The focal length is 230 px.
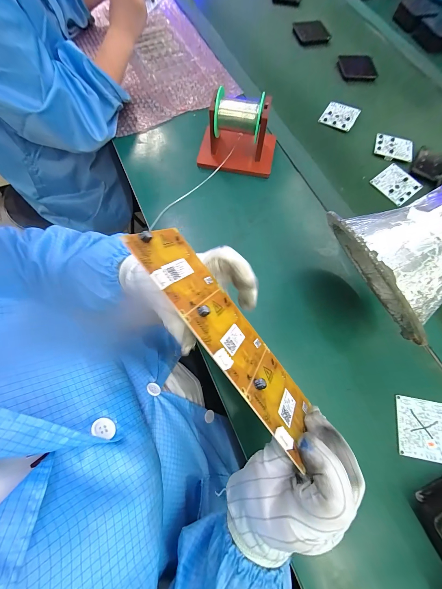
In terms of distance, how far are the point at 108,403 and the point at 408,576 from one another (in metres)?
0.385

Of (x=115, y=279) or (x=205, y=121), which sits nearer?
(x=115, y=279)

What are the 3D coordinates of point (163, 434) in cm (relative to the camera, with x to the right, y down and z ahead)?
(-7.2, 17.4, 28.6)

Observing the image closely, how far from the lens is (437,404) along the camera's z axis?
312 millimetres

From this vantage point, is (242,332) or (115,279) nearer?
(242,332)

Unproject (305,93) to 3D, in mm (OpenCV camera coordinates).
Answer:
(194, -463, 533)

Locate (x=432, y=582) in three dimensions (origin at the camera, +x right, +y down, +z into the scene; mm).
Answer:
(237, 322, 258)

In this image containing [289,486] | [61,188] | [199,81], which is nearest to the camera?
[289,486]

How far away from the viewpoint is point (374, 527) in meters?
0.275

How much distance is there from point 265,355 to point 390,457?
0.249m

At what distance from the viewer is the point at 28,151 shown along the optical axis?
0.519 metres

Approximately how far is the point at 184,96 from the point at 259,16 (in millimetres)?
448

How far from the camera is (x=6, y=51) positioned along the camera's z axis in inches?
13.40

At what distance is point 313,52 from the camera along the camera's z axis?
1.942ft

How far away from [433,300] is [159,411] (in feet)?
1.069

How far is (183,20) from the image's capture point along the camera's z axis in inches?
23.36

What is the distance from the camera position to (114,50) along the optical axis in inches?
19.49

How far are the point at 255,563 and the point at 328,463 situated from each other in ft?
0.390

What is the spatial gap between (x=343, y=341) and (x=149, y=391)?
11.14 inches

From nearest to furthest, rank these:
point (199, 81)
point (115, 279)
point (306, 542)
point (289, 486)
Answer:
point (306, 542) → point (289, 486) → point (115, 279) → point (199, 81)

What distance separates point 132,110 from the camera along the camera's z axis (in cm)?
48.9

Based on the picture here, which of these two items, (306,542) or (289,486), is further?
(289,486)

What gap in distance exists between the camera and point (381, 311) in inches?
13.84
